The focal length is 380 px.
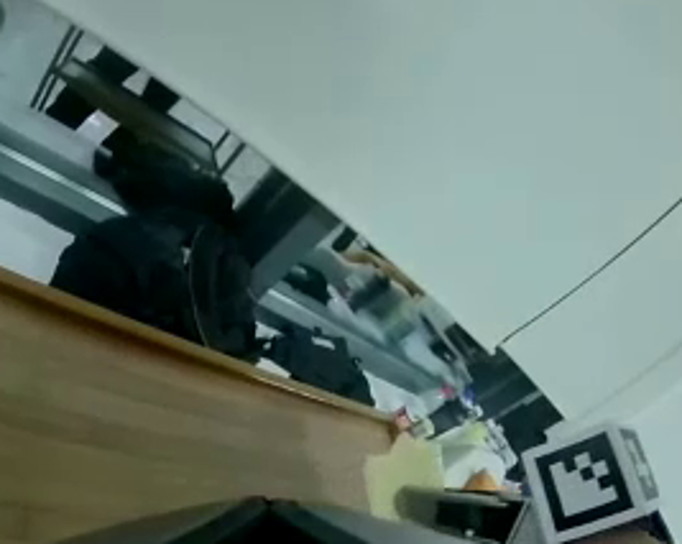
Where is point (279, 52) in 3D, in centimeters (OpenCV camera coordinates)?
(-7.5, -31.0, 50.8)

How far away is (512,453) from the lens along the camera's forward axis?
1964mm

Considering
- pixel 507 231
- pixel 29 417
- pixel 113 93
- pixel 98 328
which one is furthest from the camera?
pixel 113 93

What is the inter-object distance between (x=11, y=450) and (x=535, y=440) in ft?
8.478

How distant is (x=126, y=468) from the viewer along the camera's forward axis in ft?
0.641

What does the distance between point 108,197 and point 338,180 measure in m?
0.493

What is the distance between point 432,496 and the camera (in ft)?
0.944

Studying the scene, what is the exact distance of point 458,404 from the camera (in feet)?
3.915

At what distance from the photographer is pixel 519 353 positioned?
1.358 meters

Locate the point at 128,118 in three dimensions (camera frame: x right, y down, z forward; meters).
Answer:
(-0.684, -0.535, 1.136)

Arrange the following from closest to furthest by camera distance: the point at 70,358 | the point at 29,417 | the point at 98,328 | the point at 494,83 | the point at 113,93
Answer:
the point at 29,417
the point at 70,358
the point at 98,328
the point at 494,83
the point at 113,93

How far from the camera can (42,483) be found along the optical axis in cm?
14.8

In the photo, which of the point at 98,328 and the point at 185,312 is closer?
the point at 98,328

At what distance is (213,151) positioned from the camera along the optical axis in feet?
4.751

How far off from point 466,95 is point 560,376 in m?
1.502

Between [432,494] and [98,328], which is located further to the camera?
[432,494]

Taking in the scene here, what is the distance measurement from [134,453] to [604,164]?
42.31 inches

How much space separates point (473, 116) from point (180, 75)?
0.492 meters

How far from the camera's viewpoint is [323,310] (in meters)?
1.223

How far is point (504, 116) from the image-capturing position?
2.290 ft

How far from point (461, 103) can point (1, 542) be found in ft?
2.552

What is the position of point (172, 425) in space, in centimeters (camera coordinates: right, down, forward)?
(-11.8, 10.9, 24.3)

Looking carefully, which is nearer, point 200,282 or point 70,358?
point 70,358
